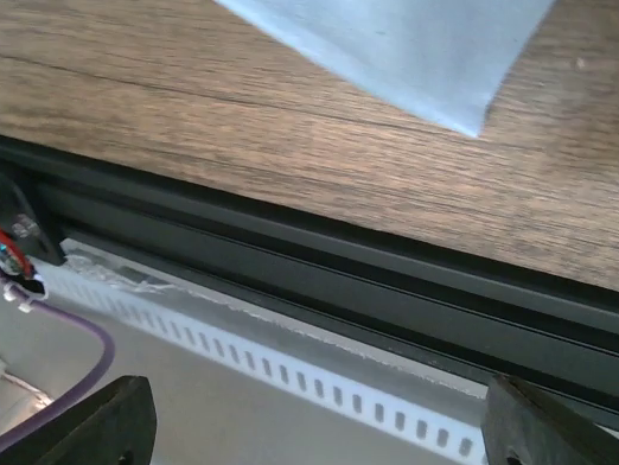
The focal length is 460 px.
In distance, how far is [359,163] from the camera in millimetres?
149

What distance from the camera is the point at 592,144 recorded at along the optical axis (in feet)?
0.370

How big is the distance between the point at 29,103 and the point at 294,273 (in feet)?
0.484

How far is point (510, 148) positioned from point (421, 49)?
3.6 centimetres

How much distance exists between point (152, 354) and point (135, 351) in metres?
0.021

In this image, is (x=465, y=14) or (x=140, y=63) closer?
(x=465, y=14)

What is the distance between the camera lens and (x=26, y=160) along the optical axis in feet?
0.802

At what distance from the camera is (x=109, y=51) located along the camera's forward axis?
0.558 feet

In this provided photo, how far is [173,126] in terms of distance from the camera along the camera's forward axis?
17.9 centimetres

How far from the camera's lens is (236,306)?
23.5 cm

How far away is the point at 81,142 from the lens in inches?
8.47

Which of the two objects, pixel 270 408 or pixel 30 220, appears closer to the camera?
pixel 30 220

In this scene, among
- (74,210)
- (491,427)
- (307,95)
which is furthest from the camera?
(74,210)

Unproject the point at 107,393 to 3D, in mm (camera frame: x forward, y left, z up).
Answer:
(83, 37, -29)

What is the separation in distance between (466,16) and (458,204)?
5.5cm

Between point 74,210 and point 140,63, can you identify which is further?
point 74,210

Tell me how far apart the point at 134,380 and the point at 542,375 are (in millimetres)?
144

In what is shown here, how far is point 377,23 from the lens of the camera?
0.380 ft

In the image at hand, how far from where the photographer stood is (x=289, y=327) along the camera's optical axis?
0.225 metres

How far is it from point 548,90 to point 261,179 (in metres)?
0.100

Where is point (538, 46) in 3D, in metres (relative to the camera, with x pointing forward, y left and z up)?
(0.105, -0.053, 0.043)

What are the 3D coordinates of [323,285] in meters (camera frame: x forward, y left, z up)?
(0.193, -0.006, -0.022)

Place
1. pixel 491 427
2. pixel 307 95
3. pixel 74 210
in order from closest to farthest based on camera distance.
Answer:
pixel 491 427, pixel 307 95, pixel 74 210
